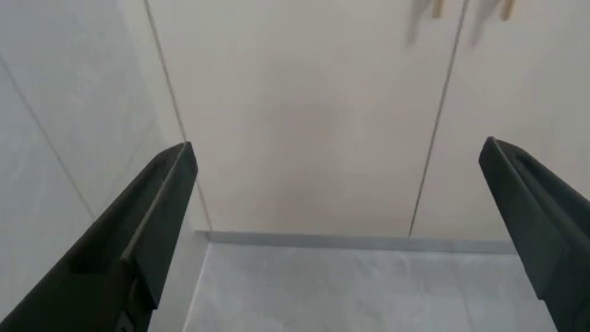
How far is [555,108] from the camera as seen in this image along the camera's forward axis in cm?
45.8

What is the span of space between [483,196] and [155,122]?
0.505 metres

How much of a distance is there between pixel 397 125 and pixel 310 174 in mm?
155

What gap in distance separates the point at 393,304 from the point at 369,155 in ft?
1.097

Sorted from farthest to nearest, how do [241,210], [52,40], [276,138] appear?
[241,210], [276,138], [52,40]

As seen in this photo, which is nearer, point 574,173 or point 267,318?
point 574,173

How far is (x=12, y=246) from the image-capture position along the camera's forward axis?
323mm

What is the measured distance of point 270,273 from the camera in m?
0.779

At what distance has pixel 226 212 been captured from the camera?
2.276 ft

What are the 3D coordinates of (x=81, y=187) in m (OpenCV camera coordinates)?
(-0.217, 0.022, 0.404)

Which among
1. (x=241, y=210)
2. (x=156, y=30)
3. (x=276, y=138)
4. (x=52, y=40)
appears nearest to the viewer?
(x=52, y=40)

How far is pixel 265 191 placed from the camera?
24.86 inches

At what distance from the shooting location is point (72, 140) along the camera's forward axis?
38.8 cm

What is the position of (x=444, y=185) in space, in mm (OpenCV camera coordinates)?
(227, 29, 577)

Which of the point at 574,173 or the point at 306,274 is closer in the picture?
the point at 574,173

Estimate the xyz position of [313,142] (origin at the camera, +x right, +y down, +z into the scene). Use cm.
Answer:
(2.7, -3.3, 54.4)

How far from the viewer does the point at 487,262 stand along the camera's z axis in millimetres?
769

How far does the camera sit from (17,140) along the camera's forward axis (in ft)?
1.064

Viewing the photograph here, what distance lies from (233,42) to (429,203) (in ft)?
1.260

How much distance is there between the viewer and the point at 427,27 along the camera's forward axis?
408 millimetres

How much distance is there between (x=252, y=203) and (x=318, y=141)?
0.179m

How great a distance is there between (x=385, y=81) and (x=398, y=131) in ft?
0.266

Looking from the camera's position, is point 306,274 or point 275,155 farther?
point 306,274
